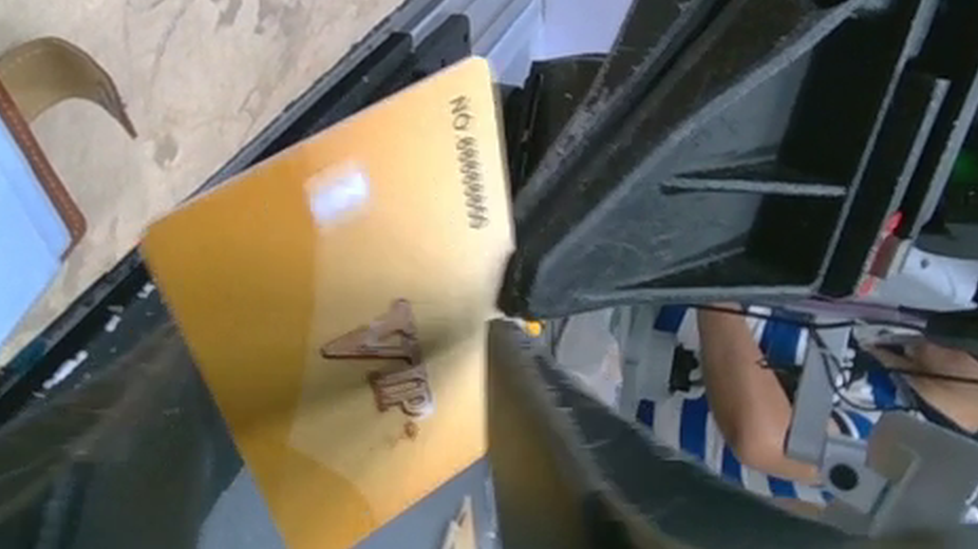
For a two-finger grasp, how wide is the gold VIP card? approx. 5.0 cm
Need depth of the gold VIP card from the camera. approx. 12.7 cm
